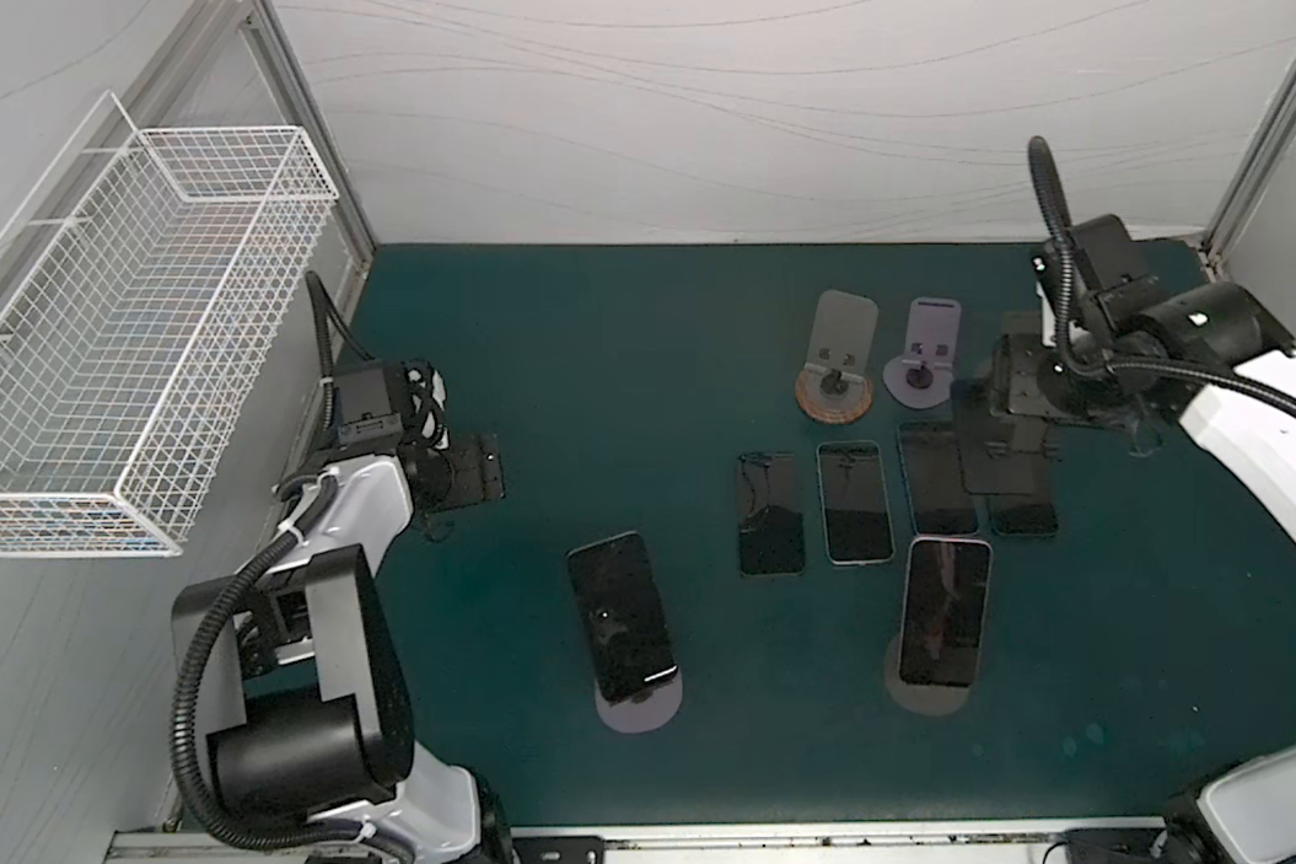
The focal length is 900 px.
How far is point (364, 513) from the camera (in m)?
0.583
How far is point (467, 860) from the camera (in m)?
0.639
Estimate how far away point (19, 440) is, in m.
0.646
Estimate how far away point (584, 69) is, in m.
1.076
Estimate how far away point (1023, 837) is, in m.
0.787
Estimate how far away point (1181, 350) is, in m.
0.519
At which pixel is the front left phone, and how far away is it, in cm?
(632, 640), 78.3 cm
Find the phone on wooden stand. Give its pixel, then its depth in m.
(860, 521), 0.968 m
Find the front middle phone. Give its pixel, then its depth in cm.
(945, 597), 78.9 cm
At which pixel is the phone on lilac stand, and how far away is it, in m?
(941, 495), 0.997 m
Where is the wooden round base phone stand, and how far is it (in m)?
(834, 385), 1.074 m
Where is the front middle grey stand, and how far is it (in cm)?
(919, 697), 85.6 cm
